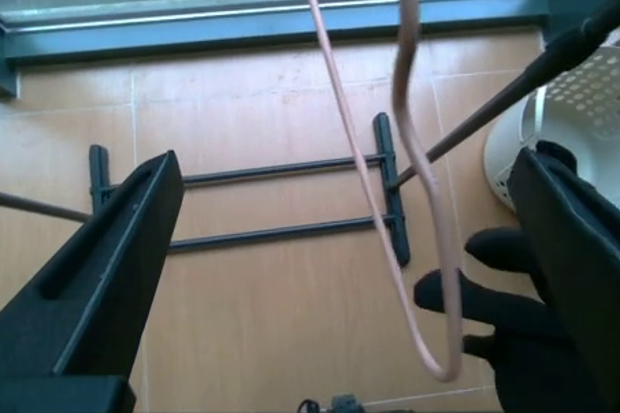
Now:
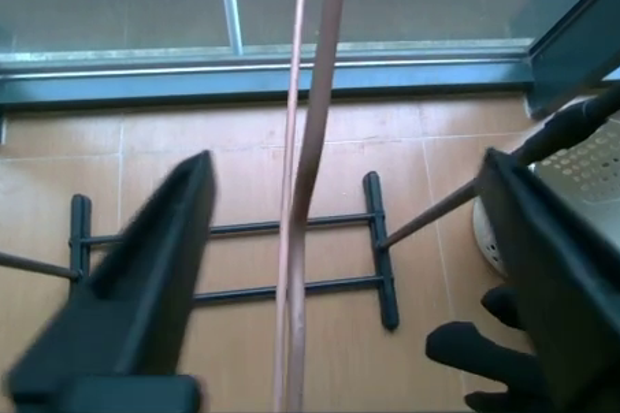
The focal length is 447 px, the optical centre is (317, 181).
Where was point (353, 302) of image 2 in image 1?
[365, 241]
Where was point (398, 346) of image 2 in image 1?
[410, 282]
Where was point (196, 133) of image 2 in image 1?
[206, 80]
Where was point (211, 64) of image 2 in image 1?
[216, 9]
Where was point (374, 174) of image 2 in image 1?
[384, 115]
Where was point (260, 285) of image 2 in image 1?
[273, 226]
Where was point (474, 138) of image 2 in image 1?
[486, 75]
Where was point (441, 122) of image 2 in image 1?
[452, 60]
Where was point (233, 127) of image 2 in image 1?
[242, 73]
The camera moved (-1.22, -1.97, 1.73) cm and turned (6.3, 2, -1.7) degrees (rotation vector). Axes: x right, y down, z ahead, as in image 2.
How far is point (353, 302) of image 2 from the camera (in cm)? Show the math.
Same point in image 1: (365, 241)
Lens distortion: small
Corrected for the turn = (365, 241) rotated by (-6.3, -2, 1.7) degrees = (348, 293)
Disparity in y = 293 - 302 = -9 px, too small to triangulate
Estimated depth ~ 109.5 cm
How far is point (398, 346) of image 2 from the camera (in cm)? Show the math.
Same point in image 1: (410, 282)
Lens distortion: small
Corrected for the turn = (410, 282) rotated by (-6.3, -2, 1.7) degrees = (393, 337)
Disparity in y = 337 - 346 = -9 px, too small to triangulate
Estimated depth ~ 107.4 cm
